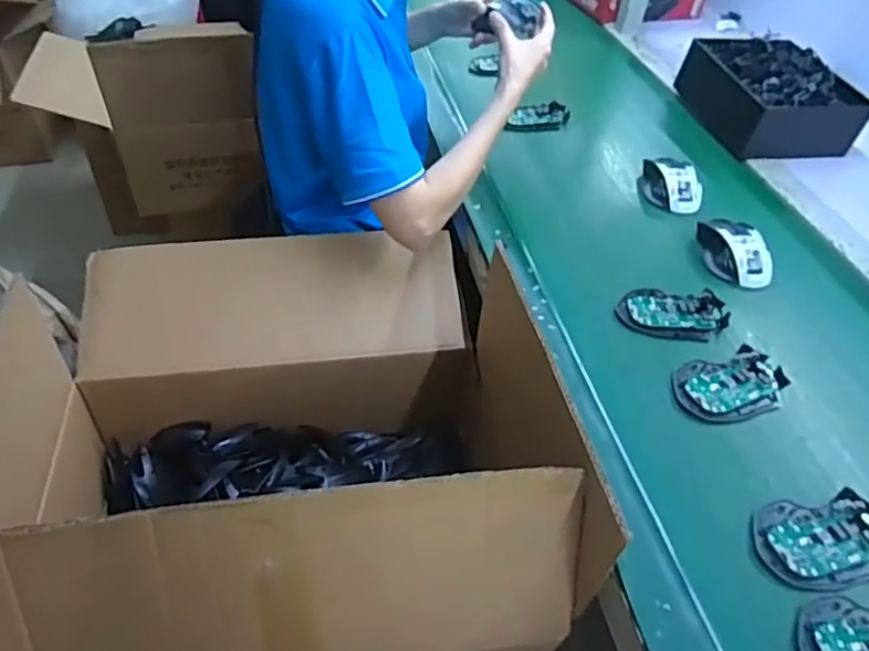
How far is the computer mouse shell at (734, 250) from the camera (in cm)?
77.9
